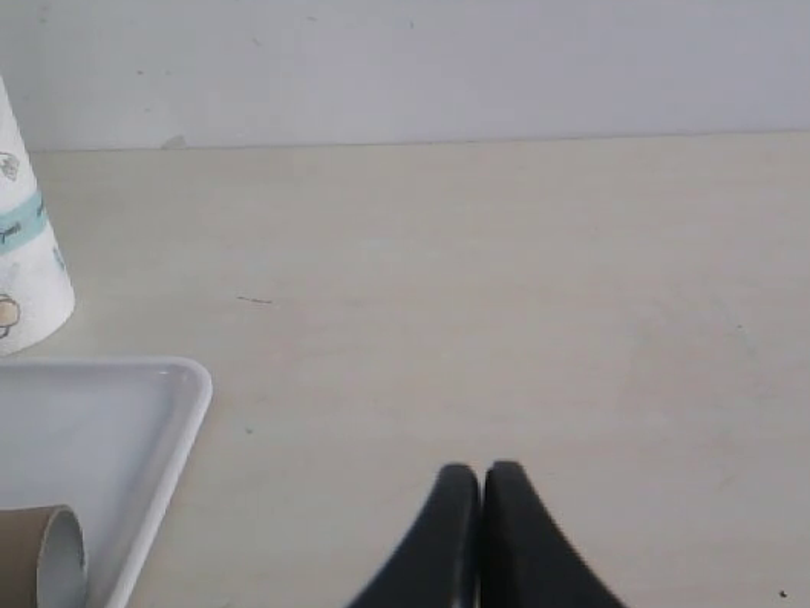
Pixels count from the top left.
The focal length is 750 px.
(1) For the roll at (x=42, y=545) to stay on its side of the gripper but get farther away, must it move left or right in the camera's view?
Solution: Left.
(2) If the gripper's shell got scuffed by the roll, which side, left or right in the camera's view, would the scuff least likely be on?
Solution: Right.
